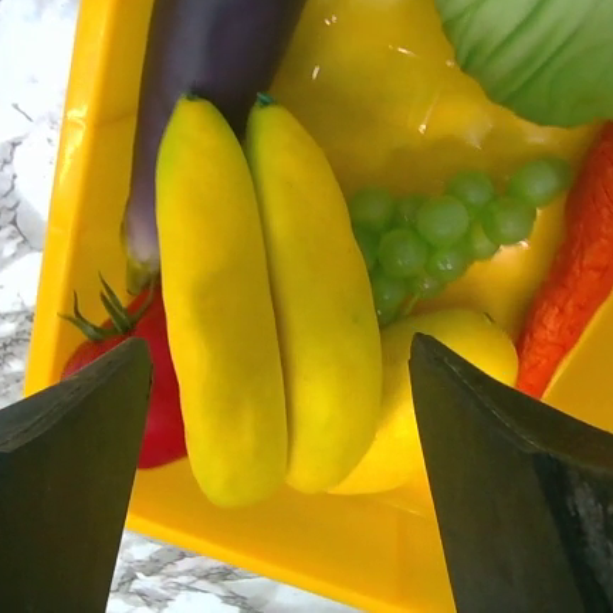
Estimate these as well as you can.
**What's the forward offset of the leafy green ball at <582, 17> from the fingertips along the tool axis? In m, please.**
0.061m

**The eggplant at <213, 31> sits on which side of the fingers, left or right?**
Left

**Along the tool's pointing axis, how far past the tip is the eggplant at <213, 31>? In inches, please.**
3.9in

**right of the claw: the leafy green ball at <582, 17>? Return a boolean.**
True

